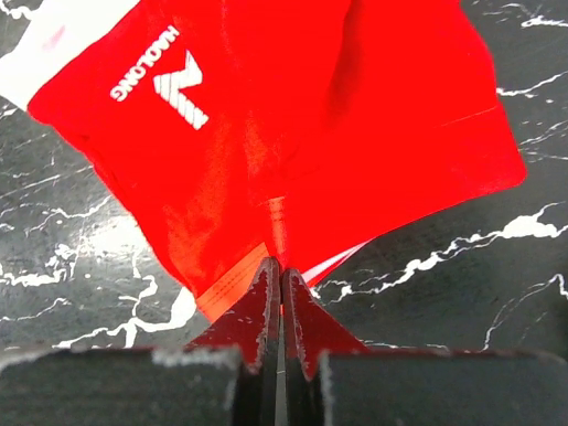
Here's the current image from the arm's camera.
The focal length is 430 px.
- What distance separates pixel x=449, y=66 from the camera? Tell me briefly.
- About 0.200 meters.
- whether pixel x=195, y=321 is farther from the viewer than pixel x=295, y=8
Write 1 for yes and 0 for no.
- 1
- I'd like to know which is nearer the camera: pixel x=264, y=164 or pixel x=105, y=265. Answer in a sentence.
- That's pixel x=264, y=164.
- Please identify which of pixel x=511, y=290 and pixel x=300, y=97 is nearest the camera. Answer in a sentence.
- It's pixel x=300, y=97.
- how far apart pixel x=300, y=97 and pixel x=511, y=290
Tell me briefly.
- Around 0.149 meters.
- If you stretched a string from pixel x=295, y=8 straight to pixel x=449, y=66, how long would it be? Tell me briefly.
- roughly 0.078 meters
